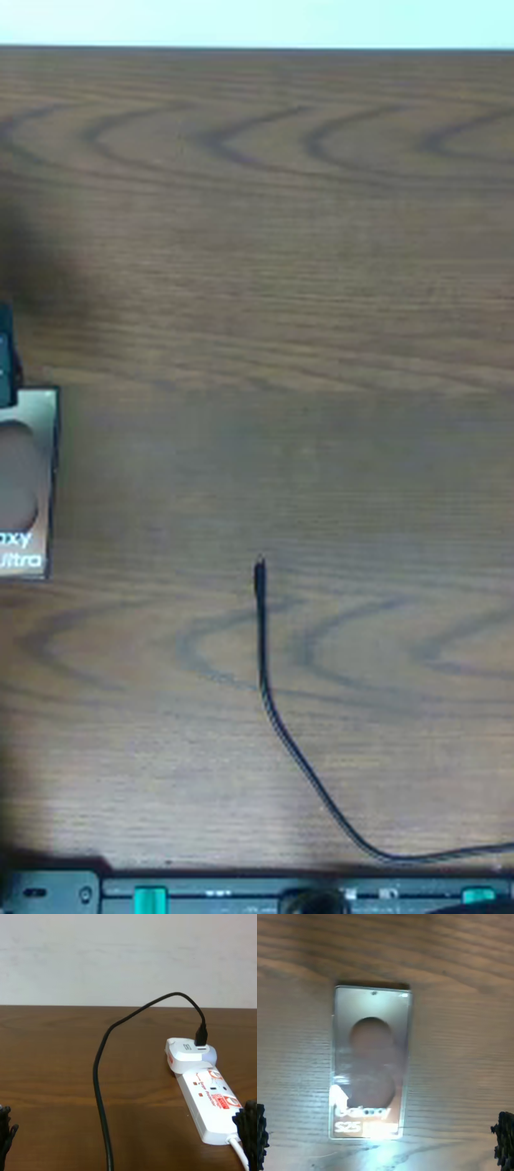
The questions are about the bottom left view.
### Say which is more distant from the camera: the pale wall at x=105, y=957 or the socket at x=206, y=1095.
The pale wall, by depth.

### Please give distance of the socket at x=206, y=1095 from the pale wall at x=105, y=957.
About 39.4 centimeters, straight-line.

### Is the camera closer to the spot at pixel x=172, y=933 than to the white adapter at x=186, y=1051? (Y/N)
N

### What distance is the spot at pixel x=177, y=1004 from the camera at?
Looks like 63.0 centimeters.

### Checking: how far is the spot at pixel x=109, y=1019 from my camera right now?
54.6 centimeters or so.

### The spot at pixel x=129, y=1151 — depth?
Its depth is about 26.3 centimeters.

